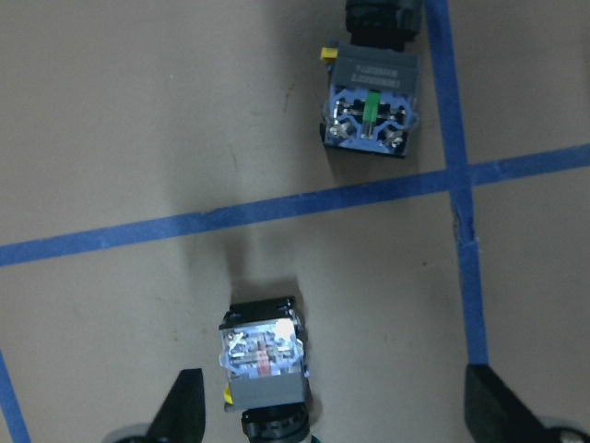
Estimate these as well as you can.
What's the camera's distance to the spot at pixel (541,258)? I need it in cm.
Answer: 20.4
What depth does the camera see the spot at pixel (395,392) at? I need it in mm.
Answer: 218
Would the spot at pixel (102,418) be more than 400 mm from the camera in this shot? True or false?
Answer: false
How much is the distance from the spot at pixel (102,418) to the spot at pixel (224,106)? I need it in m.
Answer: 0.172
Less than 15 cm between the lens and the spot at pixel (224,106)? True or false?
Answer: false
